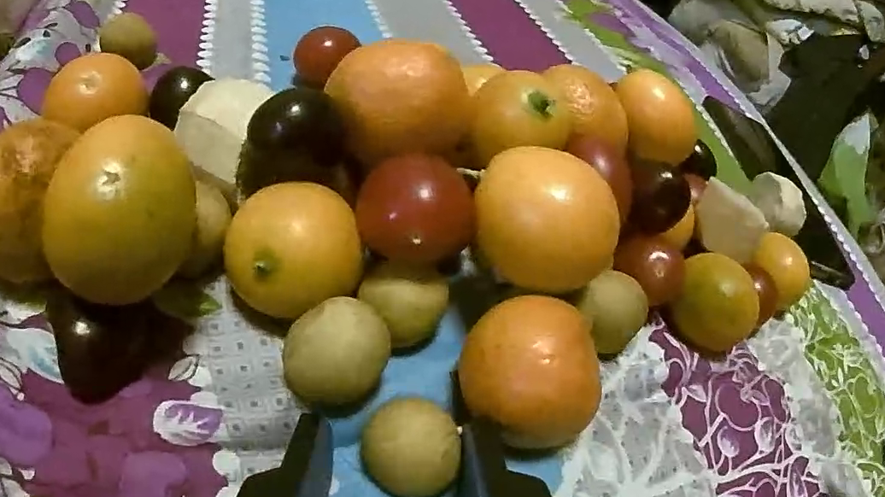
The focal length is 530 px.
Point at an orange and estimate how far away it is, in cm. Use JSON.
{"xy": [531, 371], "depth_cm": 11.3}
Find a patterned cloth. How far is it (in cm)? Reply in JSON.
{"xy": [66, 440], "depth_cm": 9.6}
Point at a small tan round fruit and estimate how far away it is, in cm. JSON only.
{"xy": [412, 448], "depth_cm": 11.0}
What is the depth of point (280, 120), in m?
0.118
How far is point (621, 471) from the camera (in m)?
0.133
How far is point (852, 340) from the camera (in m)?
0.213
